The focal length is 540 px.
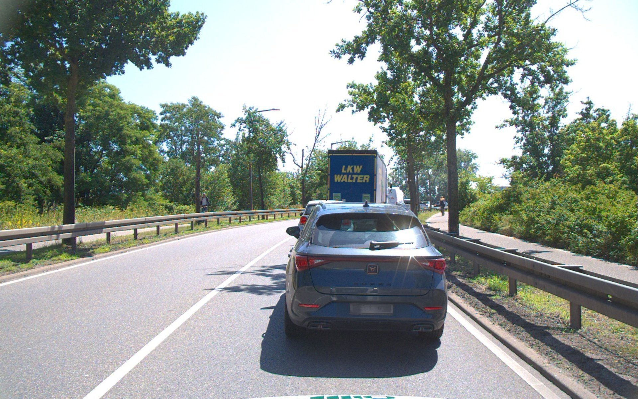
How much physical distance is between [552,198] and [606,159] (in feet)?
11.0

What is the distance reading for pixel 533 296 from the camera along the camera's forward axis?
7.71m

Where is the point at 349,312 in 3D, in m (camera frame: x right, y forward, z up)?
(0.22, 4.66, -0.96)

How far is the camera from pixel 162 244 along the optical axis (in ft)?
57.0

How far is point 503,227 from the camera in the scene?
20.4m

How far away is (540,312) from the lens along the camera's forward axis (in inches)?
261

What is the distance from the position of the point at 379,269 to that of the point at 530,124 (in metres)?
21.6

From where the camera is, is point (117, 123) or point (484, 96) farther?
point (117, 123)

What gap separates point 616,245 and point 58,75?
1409cm

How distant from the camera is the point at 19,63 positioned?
547 inches

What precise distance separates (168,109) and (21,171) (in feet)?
115

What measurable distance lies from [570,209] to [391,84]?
11.7m

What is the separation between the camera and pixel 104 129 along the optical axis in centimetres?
4093

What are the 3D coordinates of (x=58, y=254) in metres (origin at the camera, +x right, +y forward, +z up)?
(-6.44, 13.01, -1.35)

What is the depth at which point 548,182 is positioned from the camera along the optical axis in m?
21.8

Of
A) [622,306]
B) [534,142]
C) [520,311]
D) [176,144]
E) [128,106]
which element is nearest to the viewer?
[622,306]

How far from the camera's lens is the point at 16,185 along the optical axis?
2968 centimetres

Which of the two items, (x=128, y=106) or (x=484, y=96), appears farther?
(x=128, y=106)

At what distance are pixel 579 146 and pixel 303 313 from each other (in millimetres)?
17609

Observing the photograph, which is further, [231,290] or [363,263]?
[231,290]

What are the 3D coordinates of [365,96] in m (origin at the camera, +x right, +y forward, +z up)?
(2.17, 28.13, 5.00)

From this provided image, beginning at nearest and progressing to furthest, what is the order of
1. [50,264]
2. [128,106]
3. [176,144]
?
[50,264], [128,106], [176,144]

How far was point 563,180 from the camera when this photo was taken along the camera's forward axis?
64.3 ft
